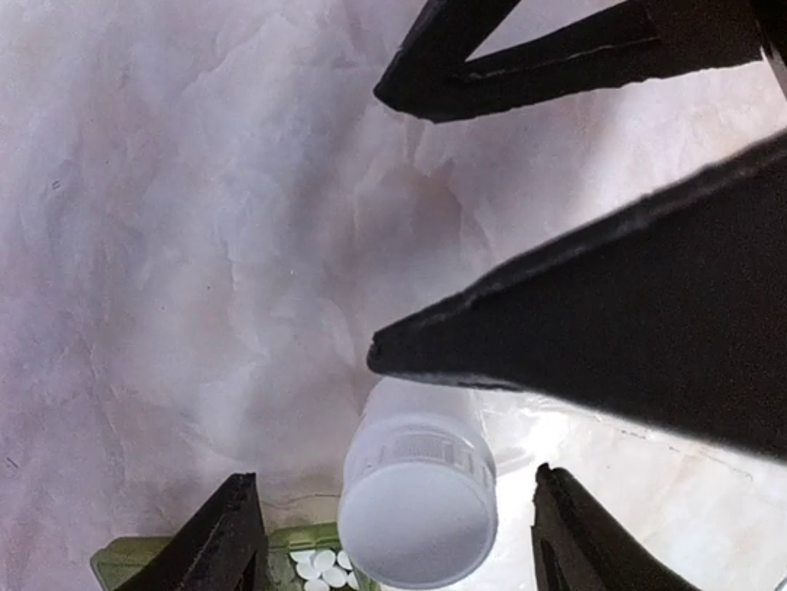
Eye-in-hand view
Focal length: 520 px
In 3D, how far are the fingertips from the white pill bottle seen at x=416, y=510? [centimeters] 1.6 cm
